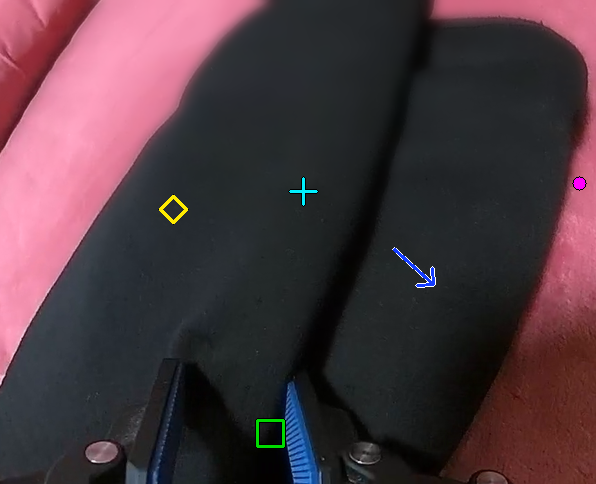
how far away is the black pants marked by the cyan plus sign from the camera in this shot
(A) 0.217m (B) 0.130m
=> B
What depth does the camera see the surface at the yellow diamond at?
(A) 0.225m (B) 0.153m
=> B
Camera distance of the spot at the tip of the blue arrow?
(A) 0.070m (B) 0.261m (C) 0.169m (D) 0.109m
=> D
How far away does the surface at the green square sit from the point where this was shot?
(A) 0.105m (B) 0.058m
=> A
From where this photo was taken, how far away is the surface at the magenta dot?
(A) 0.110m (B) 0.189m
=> A
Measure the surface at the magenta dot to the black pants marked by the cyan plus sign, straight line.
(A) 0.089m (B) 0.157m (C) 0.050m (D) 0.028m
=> A
